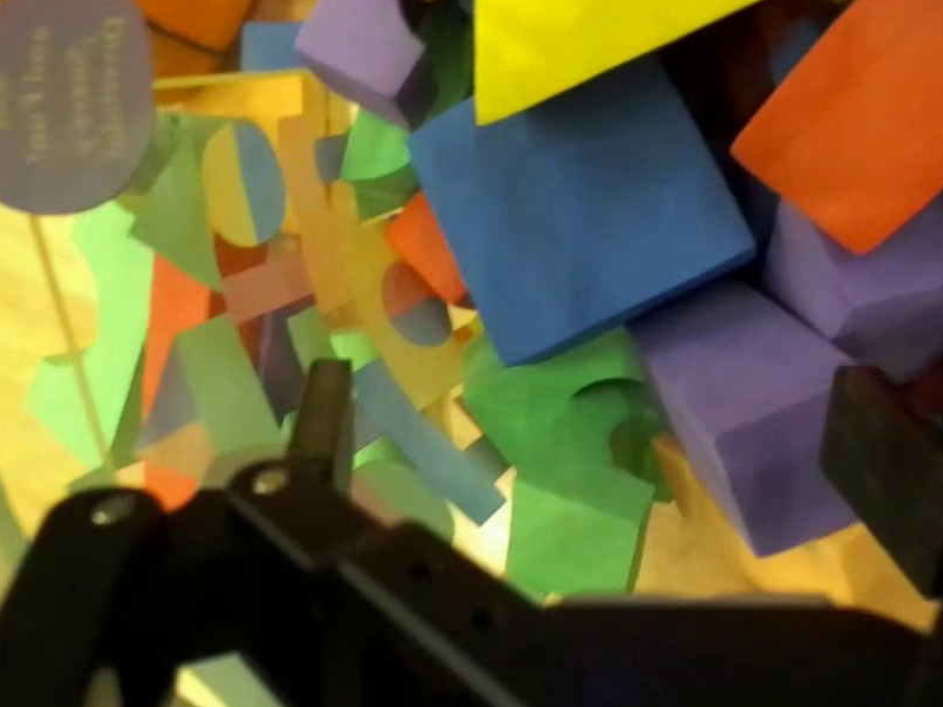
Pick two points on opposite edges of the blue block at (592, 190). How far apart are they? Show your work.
True span ≈ 7.3 cm
Edges: (454, 252), (703, 141)
Apparent span = √((703 − 454)² + (252 − 141)²) = 273 px
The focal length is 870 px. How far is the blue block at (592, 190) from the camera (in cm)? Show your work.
Depth = focal length × true span / apparent span = 870 × 7.3 / 273 = 23.3 cm
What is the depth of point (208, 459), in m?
0.24
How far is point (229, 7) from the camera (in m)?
0.40
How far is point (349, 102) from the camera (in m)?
0.31
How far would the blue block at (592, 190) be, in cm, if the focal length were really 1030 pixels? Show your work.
Depth = focal length × true span / apparent span = 1030 × 7.3 / 273 = 27.5 cm
